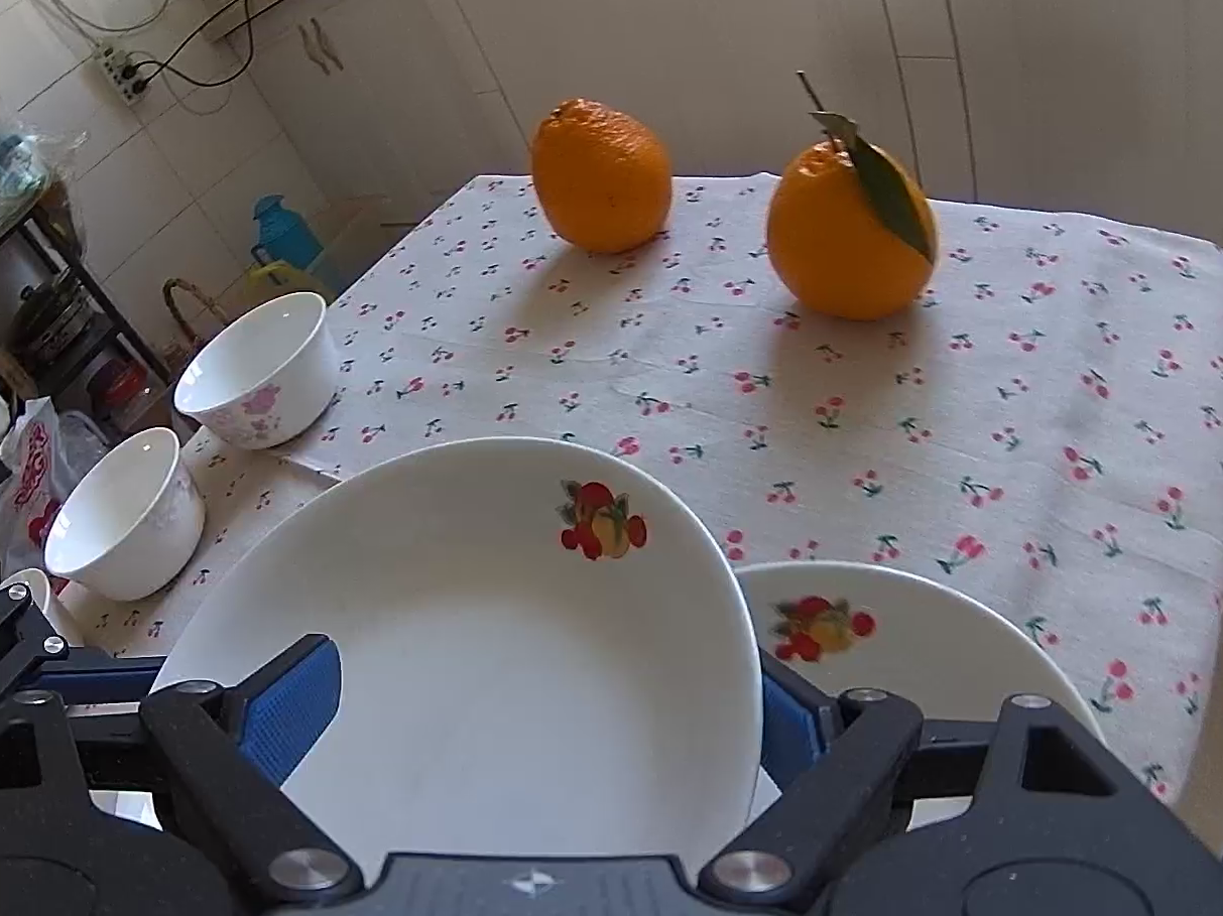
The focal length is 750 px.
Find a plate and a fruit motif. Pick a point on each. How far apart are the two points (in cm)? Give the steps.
Plate: at (548, 658), depth ≈ 16.7 cm
Fruit motif: at (599, 521), depth ≈ 16.8 cm
Difference in the image plane ≈ 3.3 cm
Depth difference = 16.8 - 16.7 = 0.1 cm
Distance = sqrt(difference in the image plane^2 + depth difference^2) = sqrt(3.3^2 + 0.1^2) = 3.3 cm
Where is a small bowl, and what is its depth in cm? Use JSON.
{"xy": [274, 403], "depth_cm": 40.3}
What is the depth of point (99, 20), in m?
1.352
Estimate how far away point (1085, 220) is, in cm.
29.6
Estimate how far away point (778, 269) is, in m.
0.322
